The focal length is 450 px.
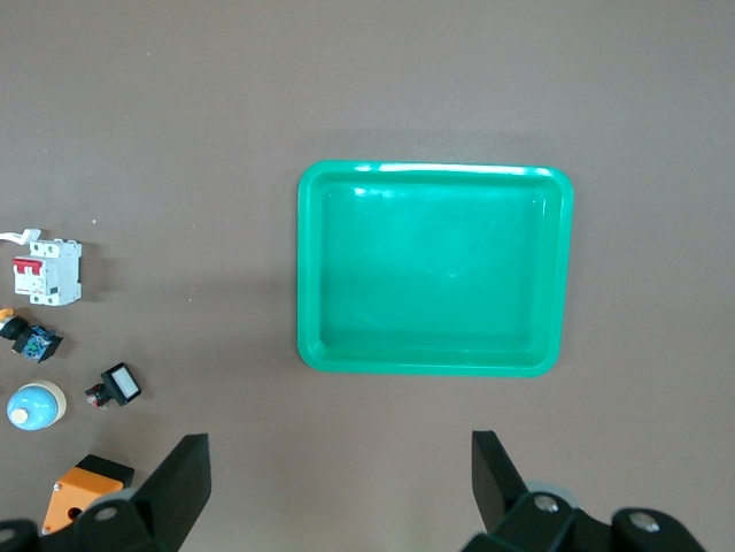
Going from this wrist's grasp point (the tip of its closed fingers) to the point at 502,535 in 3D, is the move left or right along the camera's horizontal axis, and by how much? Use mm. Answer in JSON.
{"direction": "right", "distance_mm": 38}

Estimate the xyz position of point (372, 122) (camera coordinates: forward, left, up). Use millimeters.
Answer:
(545, -3, 191)

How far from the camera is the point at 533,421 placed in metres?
0.599

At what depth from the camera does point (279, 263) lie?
22.61 inches

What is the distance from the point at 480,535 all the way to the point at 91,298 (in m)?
0.637

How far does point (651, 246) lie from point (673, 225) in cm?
3.6

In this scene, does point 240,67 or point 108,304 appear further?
point 108,304

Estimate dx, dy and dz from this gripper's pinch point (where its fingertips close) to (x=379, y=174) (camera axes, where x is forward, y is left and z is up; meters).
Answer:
(0.374, -0.022, 0.185)

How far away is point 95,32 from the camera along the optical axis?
1.758ft

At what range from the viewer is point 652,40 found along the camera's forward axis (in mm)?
523

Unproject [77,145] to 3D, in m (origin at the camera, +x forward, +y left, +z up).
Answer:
(0.557, 0.371, 0.167)

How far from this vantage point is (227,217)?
56.7 cm

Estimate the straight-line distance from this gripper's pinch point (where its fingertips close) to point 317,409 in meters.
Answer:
0.460

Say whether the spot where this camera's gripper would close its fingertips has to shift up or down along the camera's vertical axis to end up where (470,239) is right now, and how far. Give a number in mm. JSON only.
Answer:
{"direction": "up", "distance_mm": 108}

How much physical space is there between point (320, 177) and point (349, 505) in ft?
1.480

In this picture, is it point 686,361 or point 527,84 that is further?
point 686,361

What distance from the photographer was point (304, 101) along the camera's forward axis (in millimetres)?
543

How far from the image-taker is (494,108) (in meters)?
0.539

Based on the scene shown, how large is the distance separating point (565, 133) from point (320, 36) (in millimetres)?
320

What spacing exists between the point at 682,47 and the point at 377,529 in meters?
0.735

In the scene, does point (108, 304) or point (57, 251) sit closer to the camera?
point (57, 251)

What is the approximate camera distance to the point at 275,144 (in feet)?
1.809

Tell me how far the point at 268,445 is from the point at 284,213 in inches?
12.56

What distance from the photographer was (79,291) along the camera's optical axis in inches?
22.96

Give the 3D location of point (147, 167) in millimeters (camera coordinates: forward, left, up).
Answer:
(559, 282, 140)
